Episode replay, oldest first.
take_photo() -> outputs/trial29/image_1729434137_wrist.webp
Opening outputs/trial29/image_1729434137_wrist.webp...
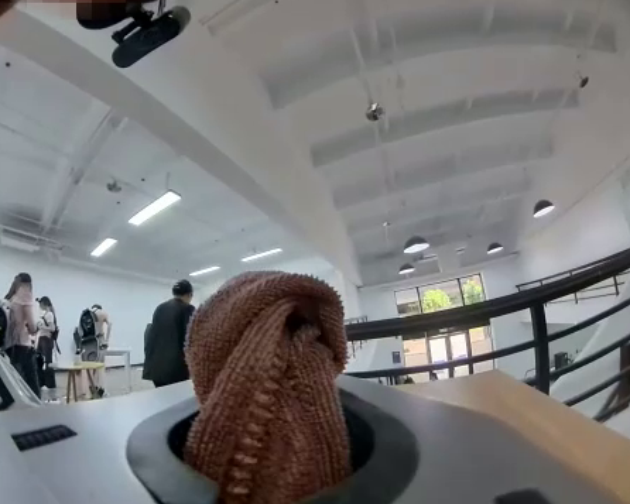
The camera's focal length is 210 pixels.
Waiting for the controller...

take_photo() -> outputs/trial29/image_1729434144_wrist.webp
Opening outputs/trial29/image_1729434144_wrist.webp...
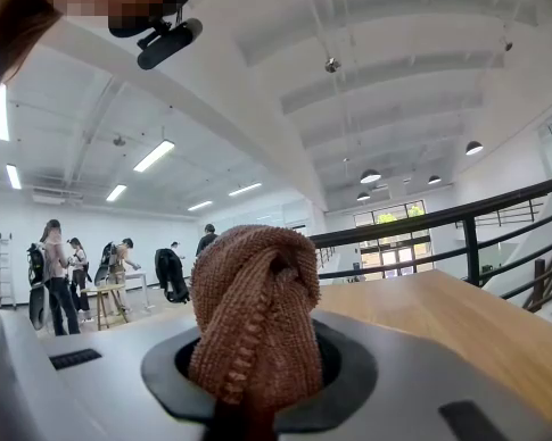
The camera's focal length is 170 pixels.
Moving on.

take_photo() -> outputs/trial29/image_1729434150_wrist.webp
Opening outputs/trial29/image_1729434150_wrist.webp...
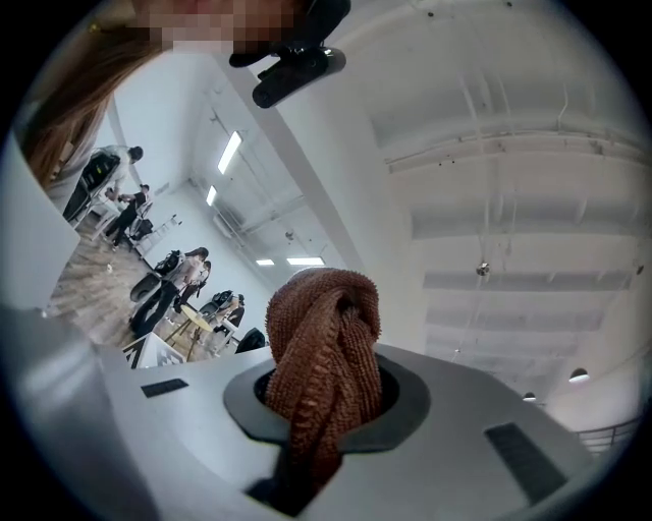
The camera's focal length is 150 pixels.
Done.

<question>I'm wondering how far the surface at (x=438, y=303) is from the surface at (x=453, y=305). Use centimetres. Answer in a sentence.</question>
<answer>My estimate is 40 cm.</answer>
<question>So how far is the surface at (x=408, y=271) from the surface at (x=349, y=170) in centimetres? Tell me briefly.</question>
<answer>Just about 198 cm.</answer>
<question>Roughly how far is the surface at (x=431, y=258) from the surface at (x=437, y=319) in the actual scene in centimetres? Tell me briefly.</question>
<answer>234 cm</answer>
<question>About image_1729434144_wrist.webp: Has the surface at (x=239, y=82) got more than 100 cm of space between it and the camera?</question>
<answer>yes</answer>
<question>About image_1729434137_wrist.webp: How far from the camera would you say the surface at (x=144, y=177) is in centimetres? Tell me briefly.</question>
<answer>About 298 cm.</answer>
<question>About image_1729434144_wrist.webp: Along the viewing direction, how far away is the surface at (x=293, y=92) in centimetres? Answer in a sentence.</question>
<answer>That's 300 cm.</answer>
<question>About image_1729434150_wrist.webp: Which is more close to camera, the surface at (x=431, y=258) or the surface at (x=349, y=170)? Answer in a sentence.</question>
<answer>The surface at (x=349, y=170) sits closer.</answer>
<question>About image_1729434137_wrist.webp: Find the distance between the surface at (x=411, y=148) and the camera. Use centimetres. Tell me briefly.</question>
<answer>About 375 cm from the camera.</answer>
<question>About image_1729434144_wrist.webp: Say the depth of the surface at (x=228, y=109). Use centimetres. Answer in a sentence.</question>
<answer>Its depth is about 149 cm.</answer>
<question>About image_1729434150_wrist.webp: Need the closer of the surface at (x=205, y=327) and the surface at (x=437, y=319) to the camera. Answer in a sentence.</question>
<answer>The surface at (x=205, y=327) is closer to the camera.</answer>
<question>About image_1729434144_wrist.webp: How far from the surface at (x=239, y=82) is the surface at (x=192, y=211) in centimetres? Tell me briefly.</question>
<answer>Roughly 584 cm in a straight line.</answer>
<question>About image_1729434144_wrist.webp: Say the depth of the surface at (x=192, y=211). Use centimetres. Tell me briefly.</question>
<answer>Somewhere near 662 cm.</answer>
